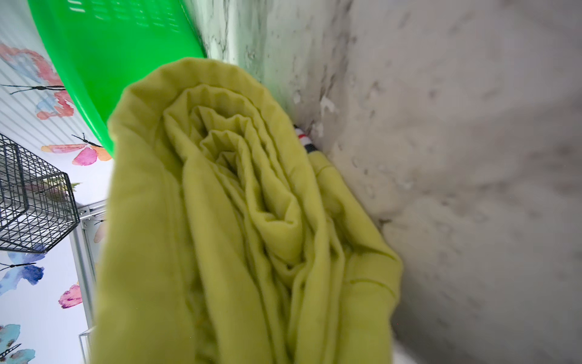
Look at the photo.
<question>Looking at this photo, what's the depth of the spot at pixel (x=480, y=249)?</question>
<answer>Approximately 4.7 cm.</answer>
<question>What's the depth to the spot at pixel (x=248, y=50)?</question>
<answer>It's about 11.4 cm away.</answer>
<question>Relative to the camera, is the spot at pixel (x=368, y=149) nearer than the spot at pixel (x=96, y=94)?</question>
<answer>Yes.</answer>
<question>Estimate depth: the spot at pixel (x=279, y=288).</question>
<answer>That's 7.0 cm.</answer>
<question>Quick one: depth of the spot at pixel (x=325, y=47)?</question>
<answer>Depth: 6.8 cm.</answer>
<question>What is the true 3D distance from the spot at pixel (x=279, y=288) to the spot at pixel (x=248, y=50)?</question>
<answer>Looks like 11.4 cm.</answer>
